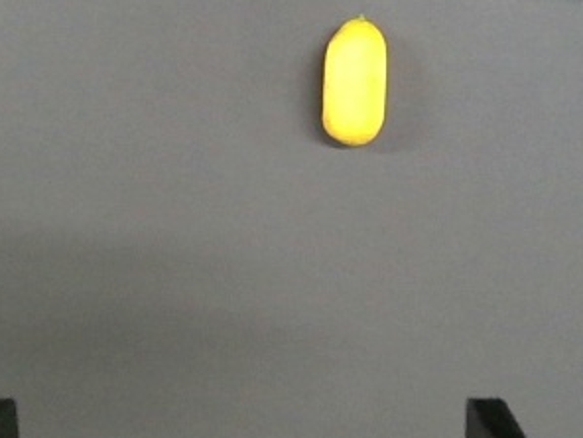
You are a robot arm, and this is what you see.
Input: How far off is the spot at [432, 308] from whoever took this picture? Round it.
Output: 58 centimeters
Input: In this picture, how far from the camera is the spot at [457, 91]? Round it.
Output: 55 centimeters
Input: what is distance of the spot at [91, 87] to the camera
Round it.
Output: 55 centimeters
Input: At what distance from the camera does the spot at [530, 308] appear? Round it.
Output: 58 centimeters
Input: How far away does the spot at [146, 4] sit from the point where this was shot? Round it.
Output: 53 centimeters
